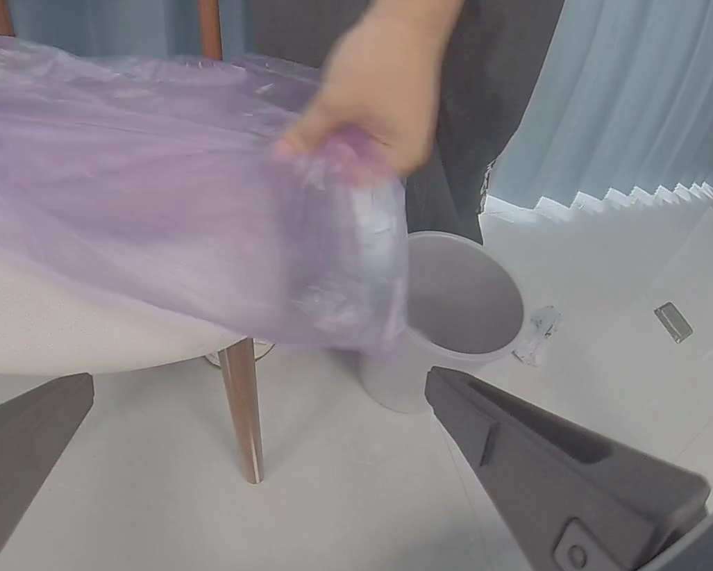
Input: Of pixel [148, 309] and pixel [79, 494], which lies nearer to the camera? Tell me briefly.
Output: pixel [148, 309]
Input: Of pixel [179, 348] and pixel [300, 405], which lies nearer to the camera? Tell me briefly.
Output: pixel [179, 348]
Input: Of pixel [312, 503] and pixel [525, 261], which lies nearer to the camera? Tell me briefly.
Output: pixel [312, 503]
